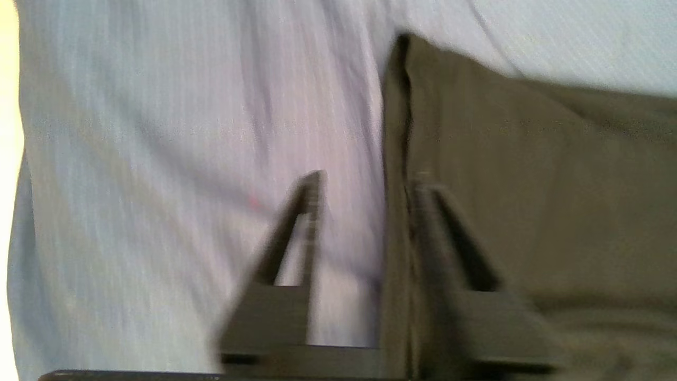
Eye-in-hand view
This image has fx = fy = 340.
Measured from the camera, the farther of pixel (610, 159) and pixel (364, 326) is pixel (610, 159).
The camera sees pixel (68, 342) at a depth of eighteen centimetres.
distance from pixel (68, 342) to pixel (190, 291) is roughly seven centimetres
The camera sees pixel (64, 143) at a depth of eighteen centimetres.
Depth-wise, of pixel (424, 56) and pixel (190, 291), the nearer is pixel (190, 291).
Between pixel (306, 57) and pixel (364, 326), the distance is seventeen centimetres.
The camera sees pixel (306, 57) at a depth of twenty centimetres.
